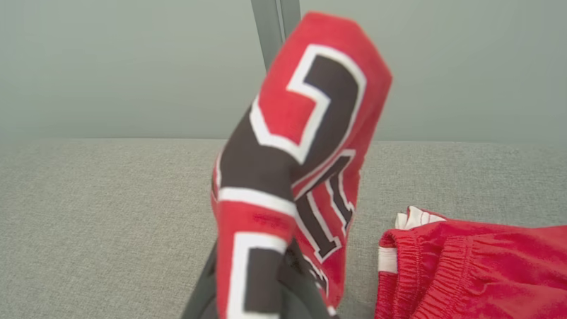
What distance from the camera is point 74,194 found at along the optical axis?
34.2 centimetres

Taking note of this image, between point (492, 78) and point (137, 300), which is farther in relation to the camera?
point (492, 78)

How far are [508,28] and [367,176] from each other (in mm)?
261

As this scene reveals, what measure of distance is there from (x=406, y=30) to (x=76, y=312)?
466mm

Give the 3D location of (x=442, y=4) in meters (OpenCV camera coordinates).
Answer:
(0.177, -0.172, 0.425)

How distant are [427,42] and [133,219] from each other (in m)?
0.400

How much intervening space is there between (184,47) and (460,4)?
1.186 feet

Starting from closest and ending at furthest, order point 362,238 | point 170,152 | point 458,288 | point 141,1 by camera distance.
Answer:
1. point 458,288
2. point 362,238
3. point 170,152
4. point 141,1

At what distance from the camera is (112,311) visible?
250mm

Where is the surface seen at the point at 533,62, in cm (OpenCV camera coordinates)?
(29.5, -11.4, 45.2)

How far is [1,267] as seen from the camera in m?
0.289

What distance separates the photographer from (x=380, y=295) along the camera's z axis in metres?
0.231

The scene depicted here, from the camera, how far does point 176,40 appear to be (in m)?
0.523

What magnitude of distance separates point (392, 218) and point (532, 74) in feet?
1.022

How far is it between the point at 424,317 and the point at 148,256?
8.30 inches

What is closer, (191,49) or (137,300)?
(137,300)

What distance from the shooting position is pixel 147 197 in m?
0.328

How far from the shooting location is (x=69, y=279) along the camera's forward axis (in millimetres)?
273

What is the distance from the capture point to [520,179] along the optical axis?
31.4cm

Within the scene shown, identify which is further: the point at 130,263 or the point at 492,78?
the point at 492,78

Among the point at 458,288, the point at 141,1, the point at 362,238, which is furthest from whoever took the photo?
the point at 141,1

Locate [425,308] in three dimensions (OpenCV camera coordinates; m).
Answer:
(0.082, 0.085, 0.202)

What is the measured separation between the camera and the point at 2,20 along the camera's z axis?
0.541 m
